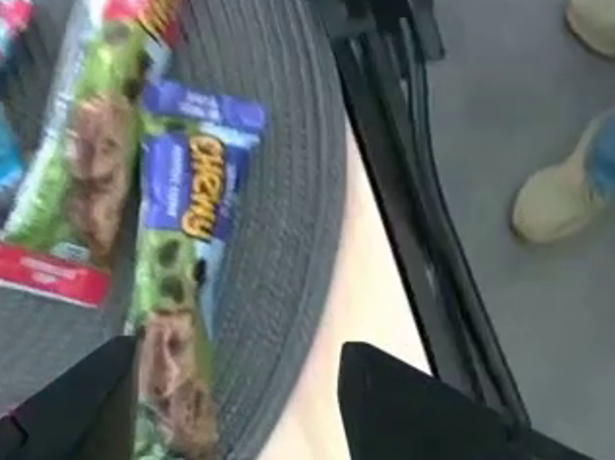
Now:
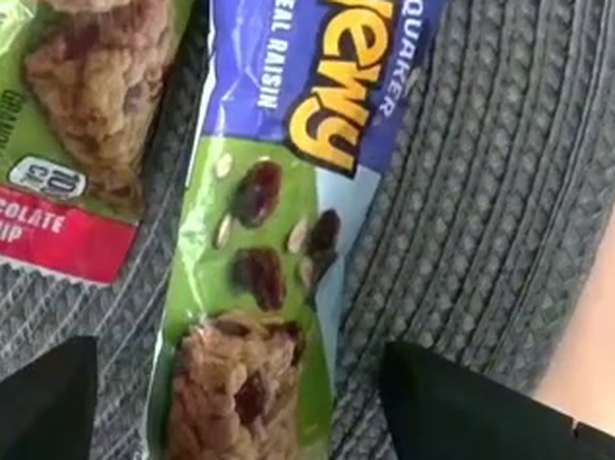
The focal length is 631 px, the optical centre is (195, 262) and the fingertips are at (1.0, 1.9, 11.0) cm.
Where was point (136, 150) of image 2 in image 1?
[111, 236]
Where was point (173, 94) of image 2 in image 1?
[127, 211]
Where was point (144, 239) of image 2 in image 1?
[113, 282]
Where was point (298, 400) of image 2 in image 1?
[195, 346]
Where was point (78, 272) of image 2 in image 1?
[81, 299]
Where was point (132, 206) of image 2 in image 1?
[108, 264]
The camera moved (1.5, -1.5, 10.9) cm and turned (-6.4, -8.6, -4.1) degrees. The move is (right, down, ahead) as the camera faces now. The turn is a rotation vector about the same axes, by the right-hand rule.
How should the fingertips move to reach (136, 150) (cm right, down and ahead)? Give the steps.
In image 1: (111, 236)
Lens distortion: small
With the camera's turn undone = (111, 236) rotated by (6.4, 8.6, 4.1) degrees = (210, 163)
Shift in x = 210 - 136 = 74 px
Pixels from centre = 210 - 195 = 15 px
Depth = (focal length × move right - pixels from centre × move ahead) / shift = (631 × 1.5 - 15 × 10.9) / 74 = (946.5 - 163.5) / 74 = 783 / 74 = 10.6 cm
Right of the camera = (x - centre x) × depth / focal length = (136 - 195) × 10.6 / 631 = -1.0 cm
Down from the camera = (y - centre y) × depth / focal length = (150 - 262) × 10.6 / 631 = -1.9 cm
Offset = (right, down, depth) - fingertips = (-1.0, -1.9, 10.6) - (1.0, 1.9, 11.0) = (-2.0, -3.8, -0.4) cm
Is that point where the fingertips would close? no
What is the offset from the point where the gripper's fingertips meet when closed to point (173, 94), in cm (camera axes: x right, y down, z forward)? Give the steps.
In image 1: (127, 211)
Lens distortion: small
With the camera's turn undone = (127, 211) rotated by (6.4, 8.6, 4.1) degrees = (228, 138)
Shift in x = 228 - 173 = 55 px
Pixels from centre = 228 - 195 = 33 px
Depth = (focal length × move right - pixels from centre × move ahead) / shift = (631 × 1.5 - 33 × 10.9) / 55 = (946.5 - 359.7) / 55 = 586.8 / 55 = 10.7 cm
Right of the camera = (x - centre x) × depth / focal length = (173 - 195) × 10.7 / 631 = -0.4 cm
Down from the camera = (y - centre y) × depth / focal length = (94 - 262) × 10.7 / 631 = -2.8 cm
Offset = (right, down, depth) - fingertips = (-0.4, -2.8, 10.7) - (1.0, 1.9, 11.0) = (-1.4, -4.7, -0.3) cm
Is that point where the fingertips would close? no
